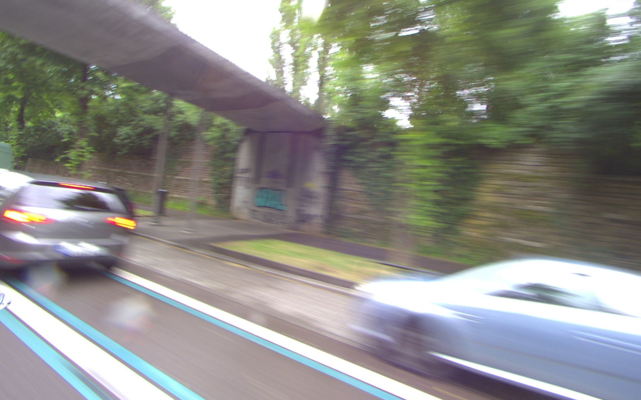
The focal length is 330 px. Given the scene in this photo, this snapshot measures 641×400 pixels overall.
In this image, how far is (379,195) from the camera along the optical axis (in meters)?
13.2

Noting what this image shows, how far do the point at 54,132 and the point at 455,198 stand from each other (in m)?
30.5

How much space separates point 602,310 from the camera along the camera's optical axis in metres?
3.11

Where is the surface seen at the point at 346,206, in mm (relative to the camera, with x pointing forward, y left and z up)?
(13977, -1052, 114)

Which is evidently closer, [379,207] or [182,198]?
[379,207]

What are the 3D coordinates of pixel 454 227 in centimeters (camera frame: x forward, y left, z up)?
(1160, -467, -64)

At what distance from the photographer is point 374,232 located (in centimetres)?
1315

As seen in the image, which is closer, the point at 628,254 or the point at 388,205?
the point at 628,254

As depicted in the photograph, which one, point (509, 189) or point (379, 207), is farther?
point (379, 207)

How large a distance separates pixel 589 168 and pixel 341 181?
8.38 metres

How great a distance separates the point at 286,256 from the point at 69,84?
16.0 metres

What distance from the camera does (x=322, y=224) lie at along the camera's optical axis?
46.6ft

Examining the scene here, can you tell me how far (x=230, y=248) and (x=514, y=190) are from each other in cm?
924

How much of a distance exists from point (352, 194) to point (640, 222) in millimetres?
8981

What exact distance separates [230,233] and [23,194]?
7.53 metres

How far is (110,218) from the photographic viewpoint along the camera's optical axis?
16.4 feet

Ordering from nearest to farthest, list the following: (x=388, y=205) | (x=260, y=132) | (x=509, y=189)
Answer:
(x=509, y=189)
(x=388, y=205)
(x=260, y=132)

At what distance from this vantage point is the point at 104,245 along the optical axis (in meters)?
4.86

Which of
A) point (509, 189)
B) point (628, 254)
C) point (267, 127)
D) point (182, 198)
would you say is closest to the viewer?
point (628, 254)

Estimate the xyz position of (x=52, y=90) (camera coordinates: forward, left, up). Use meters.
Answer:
(18.77, 15.38, 6.52)

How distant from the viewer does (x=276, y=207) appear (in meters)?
15.2

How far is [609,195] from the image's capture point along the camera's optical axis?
964 cm

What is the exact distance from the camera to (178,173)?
20415mm
